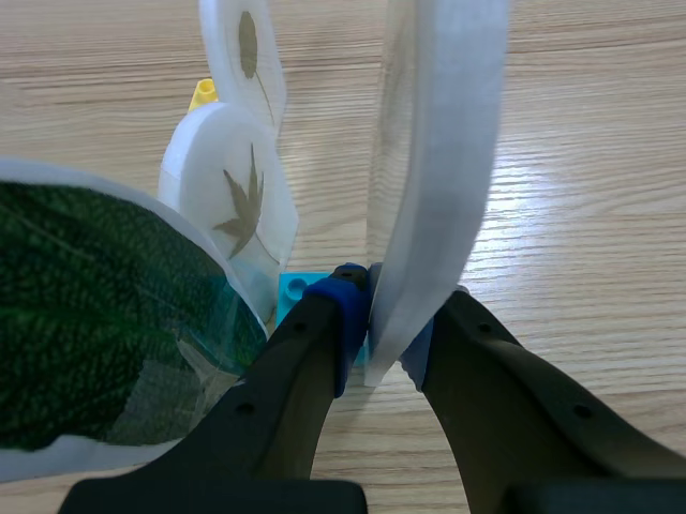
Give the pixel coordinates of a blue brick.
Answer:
(301, 290)

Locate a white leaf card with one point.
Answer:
(440, 161)

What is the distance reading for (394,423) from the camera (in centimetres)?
16.3

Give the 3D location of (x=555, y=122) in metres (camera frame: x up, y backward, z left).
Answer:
(0.072, -0.210, -0.105)

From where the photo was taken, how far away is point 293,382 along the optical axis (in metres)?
0.091

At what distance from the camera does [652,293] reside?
0.178 m

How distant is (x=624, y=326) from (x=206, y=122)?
0.176m

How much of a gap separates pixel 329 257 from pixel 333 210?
0.93 inches

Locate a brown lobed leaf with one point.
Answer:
(241, 197)

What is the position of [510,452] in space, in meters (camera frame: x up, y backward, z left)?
(-0.042, -0.093, -0.037)

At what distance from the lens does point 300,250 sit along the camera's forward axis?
19.0 cm

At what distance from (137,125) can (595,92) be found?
0.238 meters

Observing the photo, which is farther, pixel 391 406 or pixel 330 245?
pixel 330 245

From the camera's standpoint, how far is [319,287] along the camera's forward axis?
0.132 metres

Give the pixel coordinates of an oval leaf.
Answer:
(249,55)

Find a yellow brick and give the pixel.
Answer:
[205, 95]

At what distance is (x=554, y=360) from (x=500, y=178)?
8.6cm

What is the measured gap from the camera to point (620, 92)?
215mm

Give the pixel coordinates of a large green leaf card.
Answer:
(98, 343)

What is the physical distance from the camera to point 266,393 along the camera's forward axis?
0.287ft

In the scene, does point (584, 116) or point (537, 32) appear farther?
point (537, 32)

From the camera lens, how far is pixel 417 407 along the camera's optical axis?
165 millimetres

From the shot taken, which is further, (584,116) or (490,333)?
(584,116)
